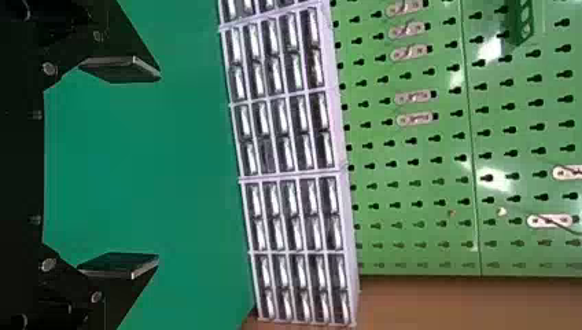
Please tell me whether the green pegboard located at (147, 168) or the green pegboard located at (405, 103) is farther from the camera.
the green pegboard located at (405, 103)
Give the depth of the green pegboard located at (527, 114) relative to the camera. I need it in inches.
24.1 in
